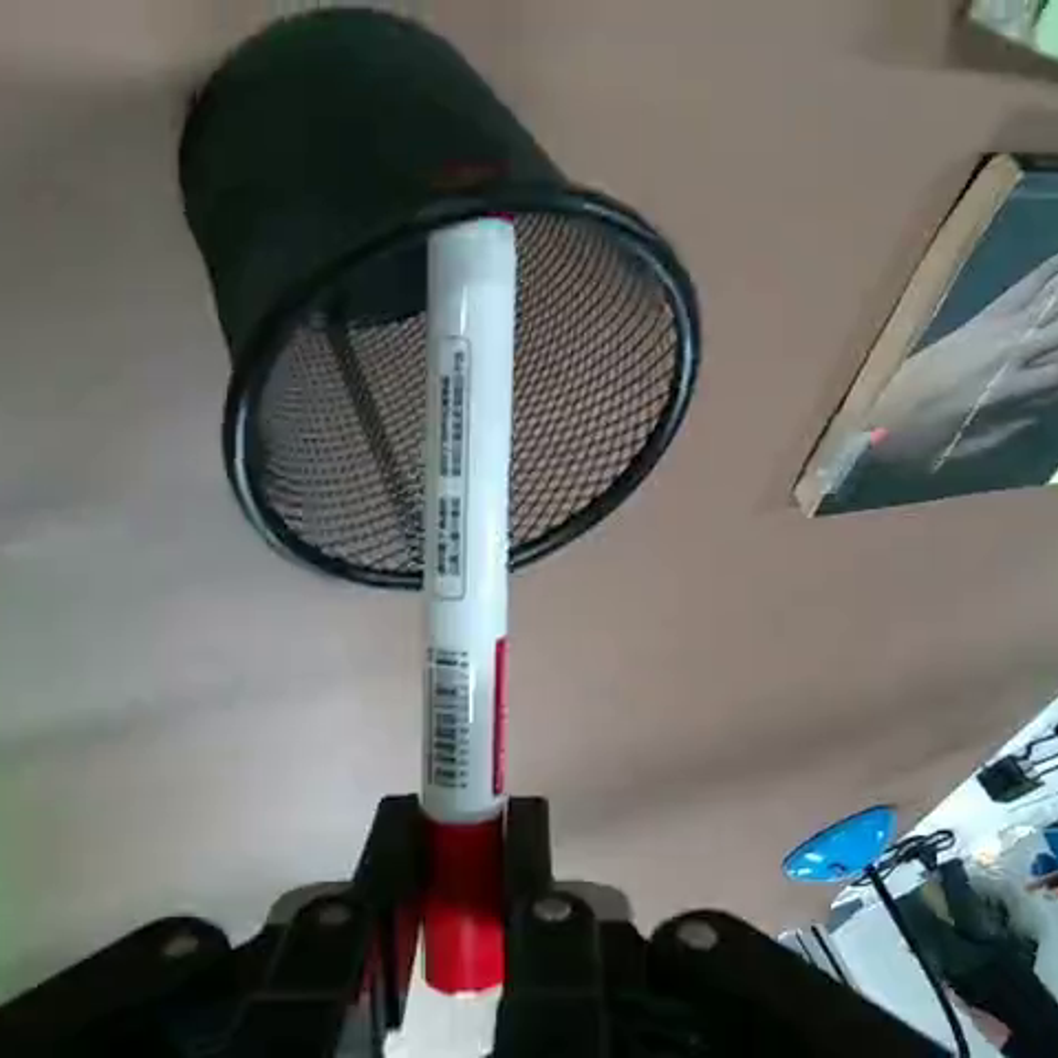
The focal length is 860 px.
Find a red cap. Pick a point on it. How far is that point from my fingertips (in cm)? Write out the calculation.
Where the fingertips would meet: pixel (469, 831), depth ≈ 15.6 cm
Red cap: pixel (461, 898), depth ≈ 13.8 cm
Ahead = object depth − fingertip depth = 13.8 − 15.6 = -1.8 cm
Right of the fingertips ≈ 0.0 cm
Down from the fingertips ≈ 0.5 cm
Distance = √(ahead² + right² + down²) = √((-1.8)² + 0.0² + 0.5²) = 1.9 cm
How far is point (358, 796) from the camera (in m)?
0.46
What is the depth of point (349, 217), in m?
0.13
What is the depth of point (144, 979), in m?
0.10
